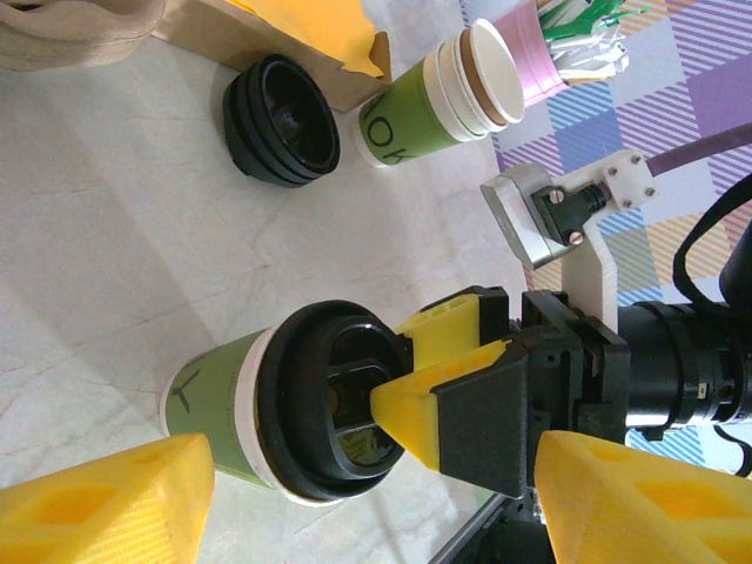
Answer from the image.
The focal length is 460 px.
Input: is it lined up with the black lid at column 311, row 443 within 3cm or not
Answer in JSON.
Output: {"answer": false}
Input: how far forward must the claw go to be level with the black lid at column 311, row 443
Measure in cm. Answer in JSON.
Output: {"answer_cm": 6.7}
